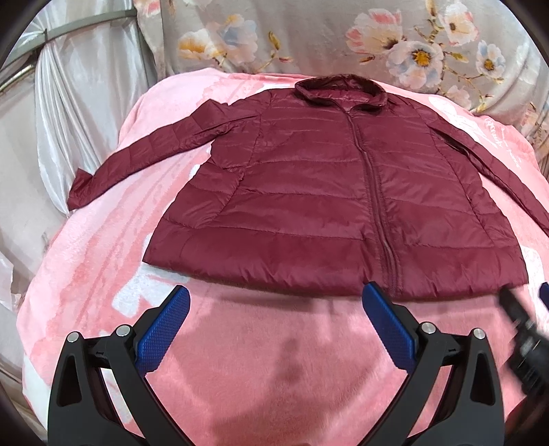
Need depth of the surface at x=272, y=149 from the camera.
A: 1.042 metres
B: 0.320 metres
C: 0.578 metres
B
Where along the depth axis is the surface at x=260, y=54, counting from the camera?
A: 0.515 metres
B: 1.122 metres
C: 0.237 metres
A
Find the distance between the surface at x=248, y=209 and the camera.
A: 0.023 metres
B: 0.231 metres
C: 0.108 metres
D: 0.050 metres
B
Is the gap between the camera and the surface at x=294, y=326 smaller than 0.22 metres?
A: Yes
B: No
A
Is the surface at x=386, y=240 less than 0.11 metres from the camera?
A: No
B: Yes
A
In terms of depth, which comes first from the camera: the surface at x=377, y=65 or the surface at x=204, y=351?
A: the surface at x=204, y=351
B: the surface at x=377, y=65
A
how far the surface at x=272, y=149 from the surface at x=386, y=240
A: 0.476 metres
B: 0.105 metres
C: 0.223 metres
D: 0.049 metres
C
